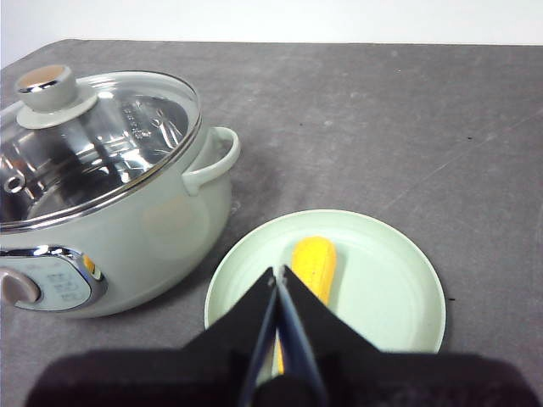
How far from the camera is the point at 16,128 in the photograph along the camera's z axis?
0.379m

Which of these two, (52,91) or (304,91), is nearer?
(52,91)

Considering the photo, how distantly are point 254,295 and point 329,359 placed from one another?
4.1cm

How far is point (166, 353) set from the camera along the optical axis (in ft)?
0.188

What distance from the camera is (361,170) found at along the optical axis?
47.2 cm

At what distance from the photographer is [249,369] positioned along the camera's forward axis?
7.6 centimetres

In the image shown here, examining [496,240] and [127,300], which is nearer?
[127,300]

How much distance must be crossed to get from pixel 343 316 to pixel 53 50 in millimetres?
1022

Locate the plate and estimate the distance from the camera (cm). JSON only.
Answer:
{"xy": [382, 281], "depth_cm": 35.0}

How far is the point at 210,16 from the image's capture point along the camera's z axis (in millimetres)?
820

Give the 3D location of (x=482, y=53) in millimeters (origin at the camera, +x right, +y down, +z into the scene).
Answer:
(341, -249, 643)

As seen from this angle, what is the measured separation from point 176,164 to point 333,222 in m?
0.170

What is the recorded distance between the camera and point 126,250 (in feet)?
0.993

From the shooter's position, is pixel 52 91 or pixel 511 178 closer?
pixel 52 91

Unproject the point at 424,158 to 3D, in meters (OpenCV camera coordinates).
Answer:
(0.180, -0.055, 0.473)

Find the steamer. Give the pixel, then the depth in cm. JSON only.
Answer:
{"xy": [160, 228], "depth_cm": 31.5}

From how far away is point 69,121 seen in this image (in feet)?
1.054

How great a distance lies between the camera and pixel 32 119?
320mm

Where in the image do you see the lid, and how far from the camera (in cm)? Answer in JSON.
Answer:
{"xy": [92, 136], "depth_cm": 43.3}

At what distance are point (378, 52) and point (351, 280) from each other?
0.505m
